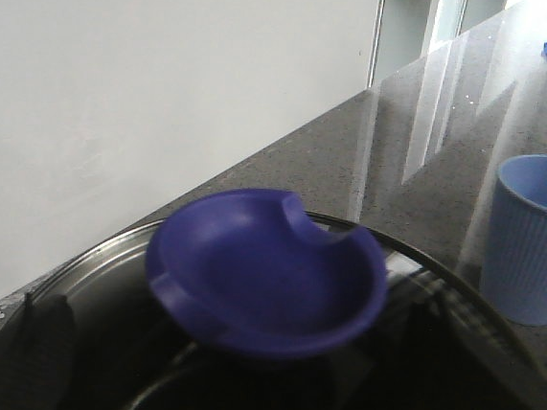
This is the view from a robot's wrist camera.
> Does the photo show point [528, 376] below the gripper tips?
yes
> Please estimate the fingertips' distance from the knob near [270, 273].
2 cm
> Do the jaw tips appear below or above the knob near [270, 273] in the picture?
below
